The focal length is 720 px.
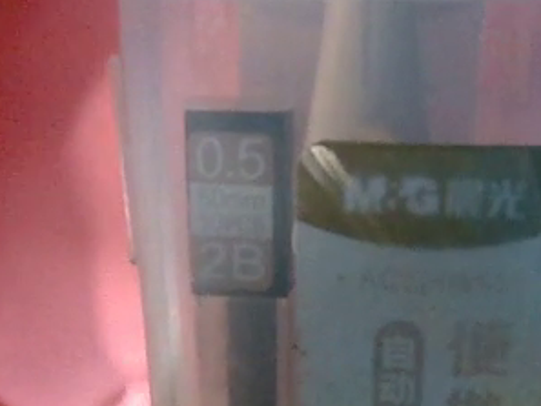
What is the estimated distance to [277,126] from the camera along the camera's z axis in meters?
0.062

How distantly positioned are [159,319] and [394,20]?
0.034 m

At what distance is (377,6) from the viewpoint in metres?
0.059

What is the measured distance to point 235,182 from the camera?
0.207 ft

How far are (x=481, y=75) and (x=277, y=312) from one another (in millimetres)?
27

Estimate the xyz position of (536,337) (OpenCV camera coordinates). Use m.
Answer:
(0.022, 0.011, 0.055)

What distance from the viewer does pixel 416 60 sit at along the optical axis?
5.9 centimetres

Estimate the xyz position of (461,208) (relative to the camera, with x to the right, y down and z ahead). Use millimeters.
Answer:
(15, 0, 56)

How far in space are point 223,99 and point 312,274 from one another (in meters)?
0.017

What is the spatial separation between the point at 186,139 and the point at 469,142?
2.4 centimetres

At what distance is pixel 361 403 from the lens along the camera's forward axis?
2.41 inches

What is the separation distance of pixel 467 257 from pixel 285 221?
0.63 inches

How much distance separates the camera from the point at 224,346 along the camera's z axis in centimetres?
6.6

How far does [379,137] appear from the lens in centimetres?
6.0

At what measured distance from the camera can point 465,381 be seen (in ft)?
0.189

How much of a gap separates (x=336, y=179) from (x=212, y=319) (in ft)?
0.060

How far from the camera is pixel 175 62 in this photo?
0.209 ft

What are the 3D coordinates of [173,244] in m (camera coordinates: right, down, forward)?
(-0.009, 0.004, 0.065)
